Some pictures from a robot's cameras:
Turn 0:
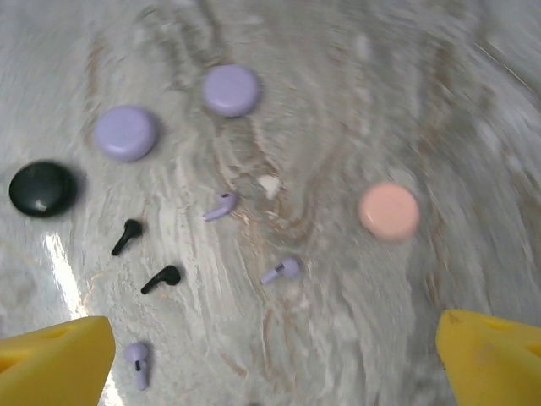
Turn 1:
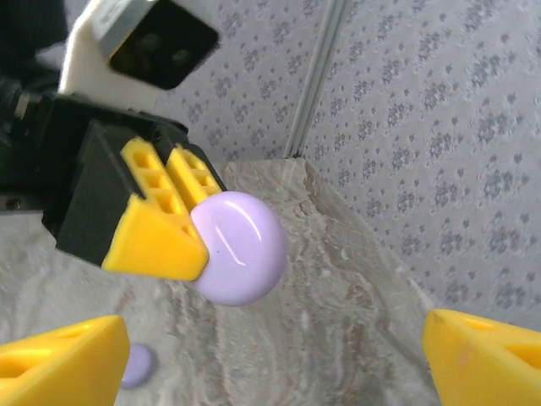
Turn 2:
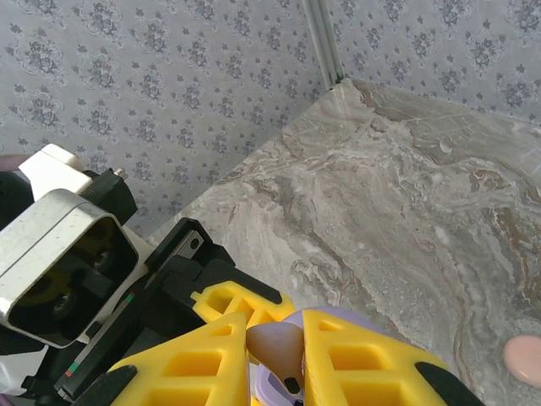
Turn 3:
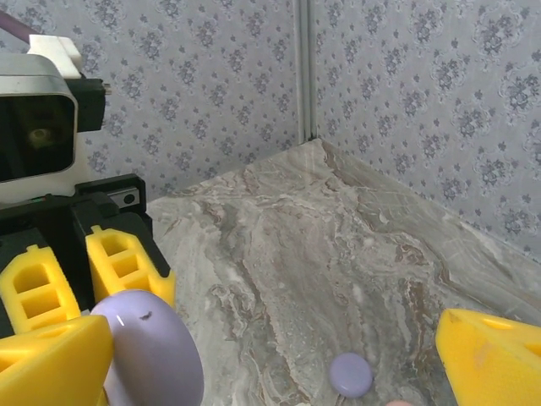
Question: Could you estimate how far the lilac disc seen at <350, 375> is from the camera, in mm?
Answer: I'd estimate 376 millimetres.

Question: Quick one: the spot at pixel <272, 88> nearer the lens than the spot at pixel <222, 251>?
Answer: No

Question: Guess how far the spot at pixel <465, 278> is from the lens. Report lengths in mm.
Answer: Depth: 488 millimetres.

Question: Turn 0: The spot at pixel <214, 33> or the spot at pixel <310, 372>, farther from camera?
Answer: The spot at pixel <214, 33> is further away.

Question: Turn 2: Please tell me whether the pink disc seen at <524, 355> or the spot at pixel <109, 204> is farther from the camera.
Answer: The pink disc seen at <524, 355> is farther.

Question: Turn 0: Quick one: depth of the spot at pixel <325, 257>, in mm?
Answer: 278 millimetres.

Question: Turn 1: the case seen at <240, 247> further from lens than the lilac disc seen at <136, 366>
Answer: No

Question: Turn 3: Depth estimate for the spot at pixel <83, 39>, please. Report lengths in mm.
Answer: Its depth is about 578 millimetres.

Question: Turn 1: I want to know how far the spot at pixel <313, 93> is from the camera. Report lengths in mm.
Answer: About 849 millimetres from the camera.

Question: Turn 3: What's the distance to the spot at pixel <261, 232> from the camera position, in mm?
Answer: It's about 612 millimetres away.

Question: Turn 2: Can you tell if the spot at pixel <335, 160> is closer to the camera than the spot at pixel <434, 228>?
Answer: No

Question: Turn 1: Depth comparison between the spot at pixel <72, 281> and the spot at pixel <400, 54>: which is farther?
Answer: The spot at pixel <400, 54> is the more distant one.

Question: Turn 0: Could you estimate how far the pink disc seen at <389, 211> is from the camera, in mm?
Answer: 271 millimetres or so.

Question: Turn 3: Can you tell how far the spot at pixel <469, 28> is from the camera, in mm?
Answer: Somewhere near 480 millimetres.

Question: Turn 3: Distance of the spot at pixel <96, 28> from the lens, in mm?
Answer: It's about 580 millimetres away.

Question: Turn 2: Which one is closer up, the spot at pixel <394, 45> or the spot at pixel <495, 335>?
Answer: The spot at pixel <495, 335> is closest.

